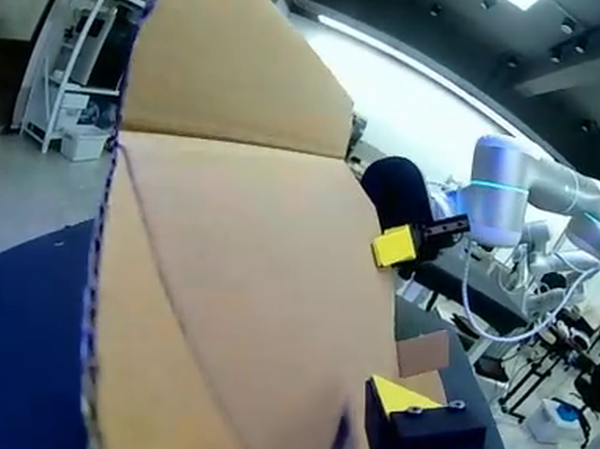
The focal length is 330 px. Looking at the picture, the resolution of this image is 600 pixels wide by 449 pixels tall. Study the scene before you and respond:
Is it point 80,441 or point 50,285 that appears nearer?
point 80,441

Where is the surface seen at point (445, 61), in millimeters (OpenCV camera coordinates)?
(1915, -2294, 3829)

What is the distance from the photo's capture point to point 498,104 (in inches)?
148.47

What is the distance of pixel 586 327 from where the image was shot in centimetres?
342.2

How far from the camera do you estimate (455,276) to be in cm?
126.6

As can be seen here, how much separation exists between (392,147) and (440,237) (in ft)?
14.31

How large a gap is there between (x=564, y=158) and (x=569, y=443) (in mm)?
3822

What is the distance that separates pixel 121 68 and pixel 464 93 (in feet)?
13.77

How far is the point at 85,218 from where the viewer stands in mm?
1740

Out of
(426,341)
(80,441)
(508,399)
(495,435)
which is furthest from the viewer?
(508,399)

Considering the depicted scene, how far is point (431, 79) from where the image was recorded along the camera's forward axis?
4091mm

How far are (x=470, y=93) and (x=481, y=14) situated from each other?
120.0 centimetres

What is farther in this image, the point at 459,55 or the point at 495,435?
the point at 459,55

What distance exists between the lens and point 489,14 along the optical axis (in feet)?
9.37

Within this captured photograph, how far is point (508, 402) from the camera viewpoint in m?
1.79

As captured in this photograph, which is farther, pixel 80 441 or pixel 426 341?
pixel 426 341

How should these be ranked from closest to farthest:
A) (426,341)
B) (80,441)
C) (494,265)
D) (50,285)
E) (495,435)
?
(80,441) < (426,341) < (50,285) < (495,435) < (494,265)

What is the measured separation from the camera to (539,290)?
5.477 ft

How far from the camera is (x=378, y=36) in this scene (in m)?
4.03

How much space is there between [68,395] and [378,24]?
4.89m

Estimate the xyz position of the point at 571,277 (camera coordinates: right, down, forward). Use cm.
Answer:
(146.8, 25.4, 134.0)

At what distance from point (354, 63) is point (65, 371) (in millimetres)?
4920

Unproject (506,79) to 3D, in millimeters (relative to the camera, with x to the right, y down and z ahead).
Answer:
(2804, -2142, 3653)
